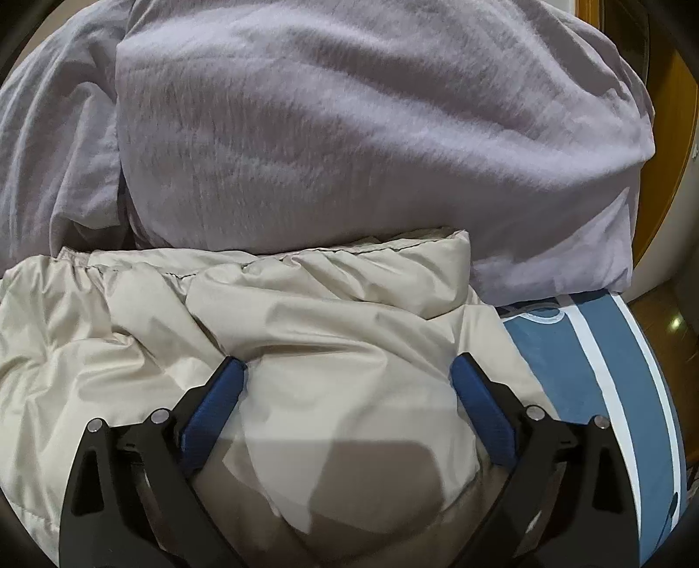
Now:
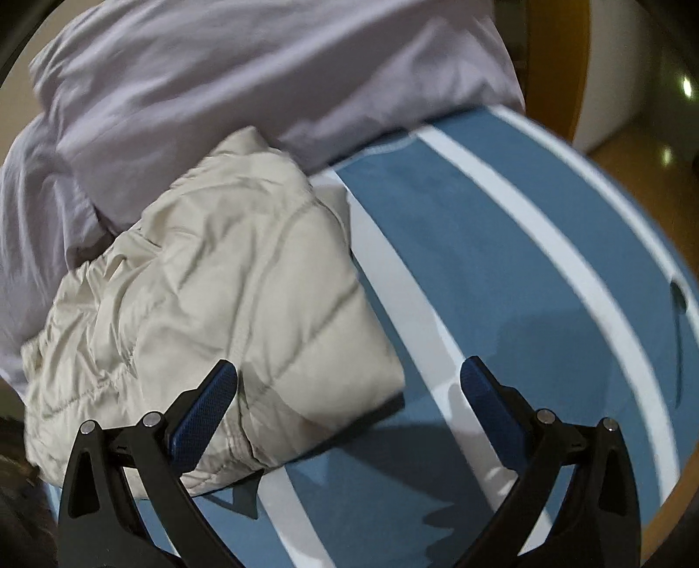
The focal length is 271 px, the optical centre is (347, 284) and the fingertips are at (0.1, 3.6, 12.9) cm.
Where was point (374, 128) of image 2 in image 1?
[548, 293]
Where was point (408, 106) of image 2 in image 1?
[581, 281]
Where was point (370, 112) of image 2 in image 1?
[556, 276]
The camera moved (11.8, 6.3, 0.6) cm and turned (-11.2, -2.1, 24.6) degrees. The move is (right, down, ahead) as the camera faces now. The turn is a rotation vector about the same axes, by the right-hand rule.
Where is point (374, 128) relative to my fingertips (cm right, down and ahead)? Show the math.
In image 1: (548, 293)
Lens distortion: too large to triangulate
Estimated depth ~ 24.3 cm
Right of the camera ~ 2.7 cm
Down from the camera ~ -16.0 cm
From the fingertips = (right, down, depth) - fingertips = (2.7, -16.0, 24.3) - (0.1, 3.6, 12.9) = (2.6, -19.6, 11.4) cm
Between the fingers? no
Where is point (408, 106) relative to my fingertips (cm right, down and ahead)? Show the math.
In image 1: (581, 281)
Lens distortion: too large to triangulate
Estimated depth ~ 23.5 cm
Right of the camera ~ 6.4 cm
Down from the camera ~ -18.8 cm
From the fingertips = (right, down, depth) - fingertips = (6.4, -18.8, 23.5) - (0.1, 3.6, 12.9) = (6.3, -22.4, 10.6) cm
Between the fingers? no
